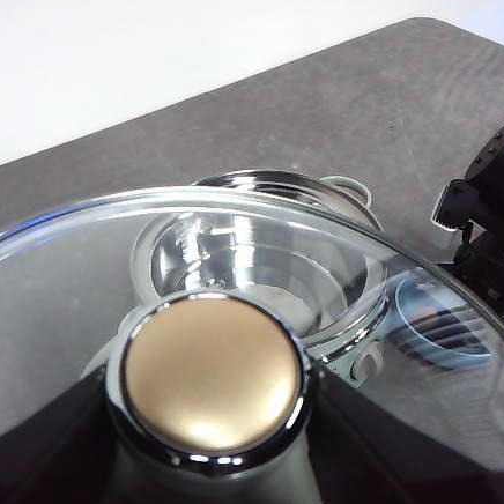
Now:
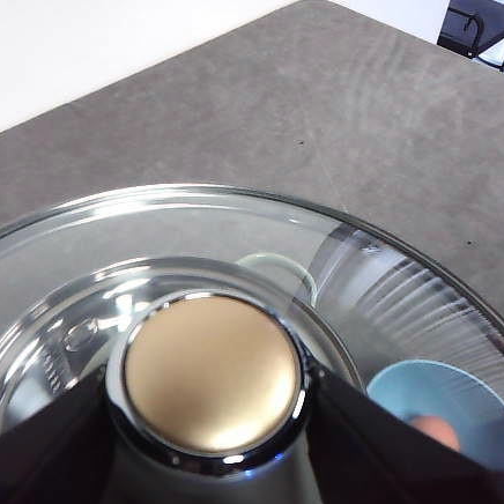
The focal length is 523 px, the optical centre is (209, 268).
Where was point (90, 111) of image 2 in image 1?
[223, 98]
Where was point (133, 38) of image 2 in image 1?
[262, 44]
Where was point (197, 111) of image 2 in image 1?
[307, 101]
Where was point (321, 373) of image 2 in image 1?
on the gripper
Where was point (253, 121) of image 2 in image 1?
[353, 110]
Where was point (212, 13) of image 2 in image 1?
[329, 26]
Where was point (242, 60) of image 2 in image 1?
[350, 64]
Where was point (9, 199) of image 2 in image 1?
[159, 154]
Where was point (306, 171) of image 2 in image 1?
[391, 147]
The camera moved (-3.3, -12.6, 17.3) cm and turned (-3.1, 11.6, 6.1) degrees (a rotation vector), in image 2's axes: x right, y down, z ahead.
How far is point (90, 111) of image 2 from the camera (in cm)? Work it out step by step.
In image 1: (223, 98)
Lens distortion: small
Without the rotation = (223, 98) rotated by (3.1, -11.6, -6.1) degrees = (95, 68)
Disparity in y = 68 - 111 = -43 px
Pixels from centre = 68 - 268 = -200 px
Depth = (focal length × move down - pixels from centre × move ahead) / disparity = (523 × (-12.6) - (-200) × 17.3) / (-43) = (-6589.8 - (-3460)) / (-43) = -3129.8 / (-43) = 72.8 cm
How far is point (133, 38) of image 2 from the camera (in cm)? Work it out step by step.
In image 1: (262, 44)
Lens distortion: small
Without the rotation = (262, 44) rotated by (3.1, -11.6, -6.1) degrees = (129, 10)
Disparity in y = 10 - 38 = -28 px
Pixels from centre = 10 - 268 = -258 px
Depth = (focal length × move down - pixels from centre × move ahead) / disparity = (523 × (-12.6) - (-258) × 17.3) / (-28) = (-6589.8 - (-4463.4)) / (-28) = -2126.4 / (-28) = 75.9 cm
